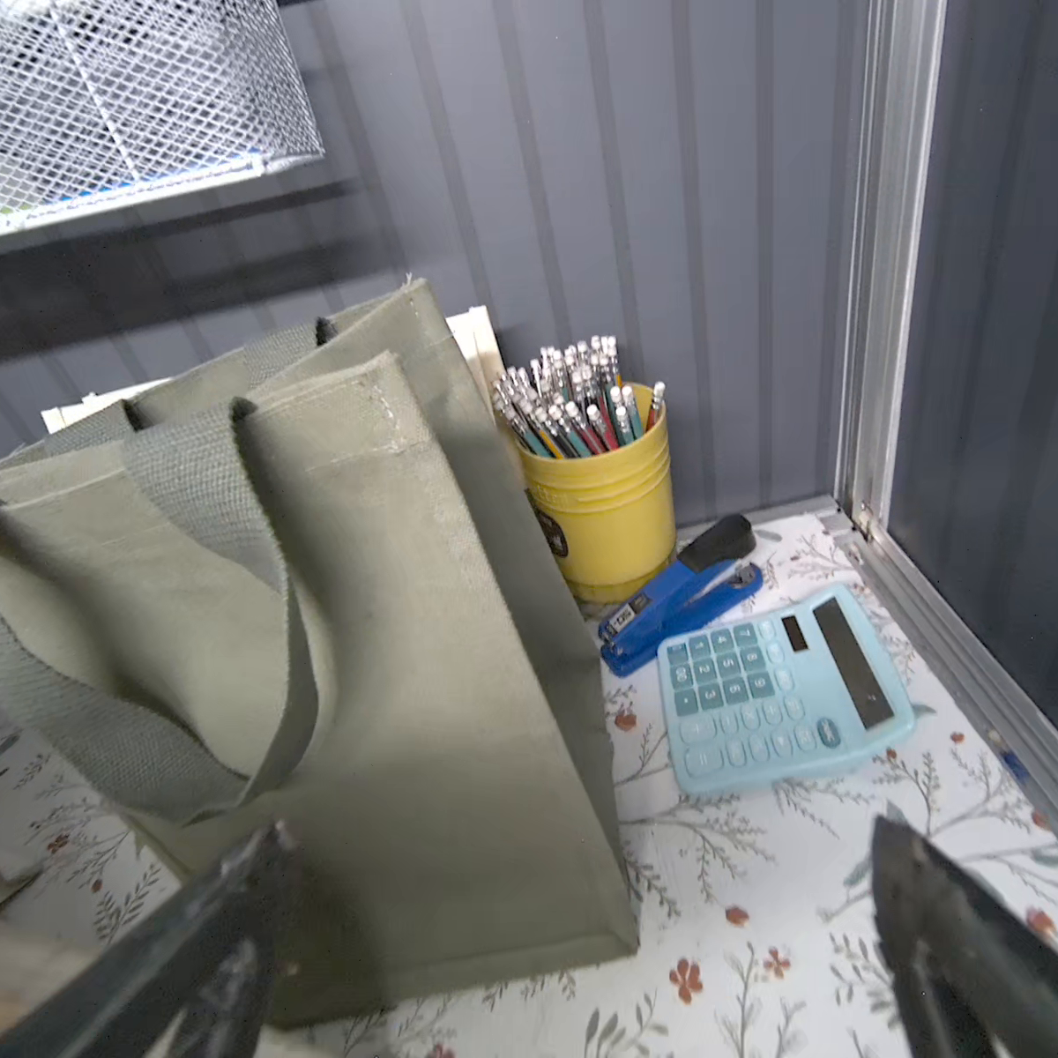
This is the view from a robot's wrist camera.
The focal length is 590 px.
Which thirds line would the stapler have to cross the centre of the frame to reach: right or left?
left
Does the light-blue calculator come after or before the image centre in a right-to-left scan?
before
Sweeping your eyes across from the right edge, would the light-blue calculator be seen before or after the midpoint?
before
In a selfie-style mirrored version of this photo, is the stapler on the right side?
no
